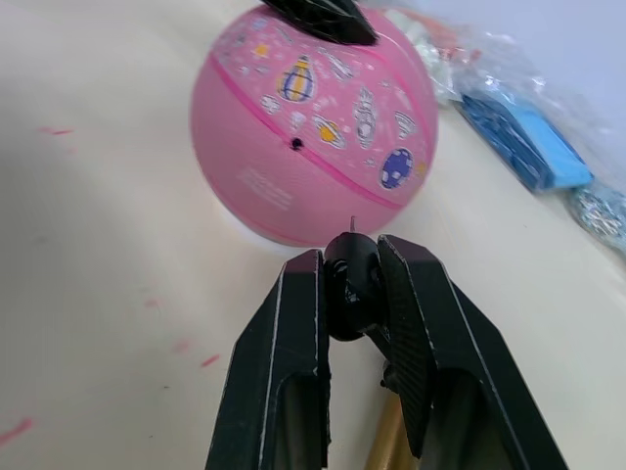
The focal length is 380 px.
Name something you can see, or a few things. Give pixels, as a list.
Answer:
- thin needle (352, 225)

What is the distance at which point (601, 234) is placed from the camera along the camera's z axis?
518mm

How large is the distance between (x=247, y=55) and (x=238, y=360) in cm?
18.6

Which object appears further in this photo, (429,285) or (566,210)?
(566,210)

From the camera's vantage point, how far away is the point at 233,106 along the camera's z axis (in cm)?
20.9

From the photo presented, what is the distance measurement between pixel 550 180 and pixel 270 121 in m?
0.463

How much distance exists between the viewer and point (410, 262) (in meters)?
0.077

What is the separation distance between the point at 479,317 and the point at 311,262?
0.118 ft

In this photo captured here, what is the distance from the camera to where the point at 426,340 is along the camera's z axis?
63mm

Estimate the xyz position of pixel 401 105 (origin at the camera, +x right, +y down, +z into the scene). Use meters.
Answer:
(0.051, -0.074, 0.222)

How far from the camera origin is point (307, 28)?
0.203 meters

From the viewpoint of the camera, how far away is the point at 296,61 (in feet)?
0.659

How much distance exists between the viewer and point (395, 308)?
7.9cm

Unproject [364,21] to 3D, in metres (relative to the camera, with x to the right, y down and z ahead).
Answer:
(0.027, -0.114, 0.205)

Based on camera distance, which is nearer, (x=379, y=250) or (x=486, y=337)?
(x=486, y=337)

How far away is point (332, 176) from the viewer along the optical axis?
0.214 meters

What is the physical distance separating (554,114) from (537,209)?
21.2cm
